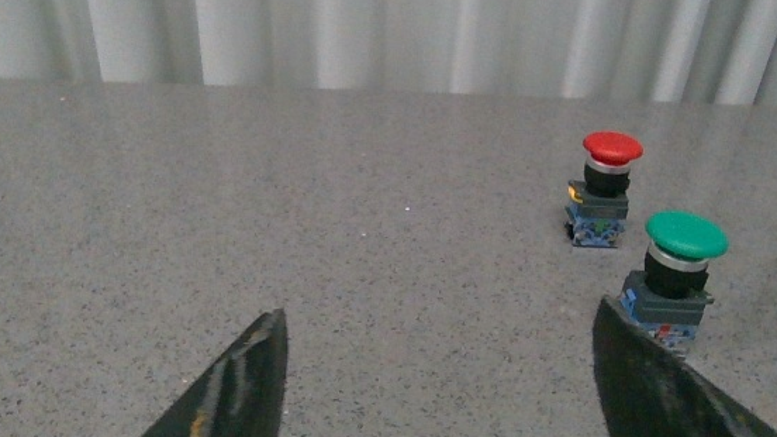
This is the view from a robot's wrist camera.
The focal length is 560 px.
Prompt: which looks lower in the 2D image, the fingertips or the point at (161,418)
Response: The point at (161,418) is lower in the 2D image.

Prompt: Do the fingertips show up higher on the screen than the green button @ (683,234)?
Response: No.

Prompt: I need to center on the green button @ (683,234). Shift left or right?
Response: The green button @ (683,234)? right.

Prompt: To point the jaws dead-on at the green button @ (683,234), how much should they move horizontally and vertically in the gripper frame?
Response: Move 5.5 inches to the right and 3.1 inches down.

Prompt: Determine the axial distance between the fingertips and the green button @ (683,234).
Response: About 5.9 inches along the axis.

